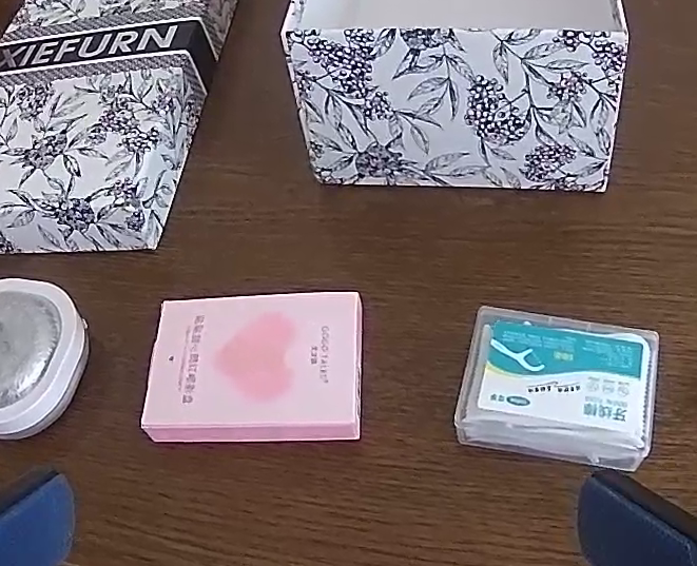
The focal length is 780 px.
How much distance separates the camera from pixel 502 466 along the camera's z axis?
0.320 meters

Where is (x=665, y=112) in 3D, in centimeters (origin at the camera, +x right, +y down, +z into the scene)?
(18.5, -9.9, 42.3)

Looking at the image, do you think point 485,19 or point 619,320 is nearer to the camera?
point 619,320

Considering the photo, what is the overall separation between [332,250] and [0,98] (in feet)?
0.806

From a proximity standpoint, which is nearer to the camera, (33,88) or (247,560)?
(247,560)

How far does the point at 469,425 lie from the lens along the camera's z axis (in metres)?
0.312

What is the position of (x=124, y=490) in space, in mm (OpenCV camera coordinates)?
(-100, 93, 335)

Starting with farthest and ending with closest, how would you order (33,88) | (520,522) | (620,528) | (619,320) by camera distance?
1. (33,88)
2. (619,320)
3. (520,522)
4. (620,528)

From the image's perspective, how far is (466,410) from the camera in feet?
1.031

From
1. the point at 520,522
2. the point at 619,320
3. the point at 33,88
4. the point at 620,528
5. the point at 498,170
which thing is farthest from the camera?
the point at 33,88

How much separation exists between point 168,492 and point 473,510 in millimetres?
133

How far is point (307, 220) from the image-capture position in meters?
0.411

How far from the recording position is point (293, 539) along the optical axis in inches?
12.35

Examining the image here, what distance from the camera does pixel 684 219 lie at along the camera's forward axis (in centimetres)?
37.8

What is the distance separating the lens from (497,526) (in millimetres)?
305

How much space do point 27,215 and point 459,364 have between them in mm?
240

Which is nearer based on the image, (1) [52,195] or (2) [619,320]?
(2) [619,320]

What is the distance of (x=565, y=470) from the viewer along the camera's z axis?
314 millimetres

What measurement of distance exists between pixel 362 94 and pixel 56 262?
0.194 metres

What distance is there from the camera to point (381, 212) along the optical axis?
1.338ft

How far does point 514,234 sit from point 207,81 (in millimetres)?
220

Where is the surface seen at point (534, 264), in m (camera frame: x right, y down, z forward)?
(0.090, -0.009, 0.377)

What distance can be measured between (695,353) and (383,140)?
0.599ft
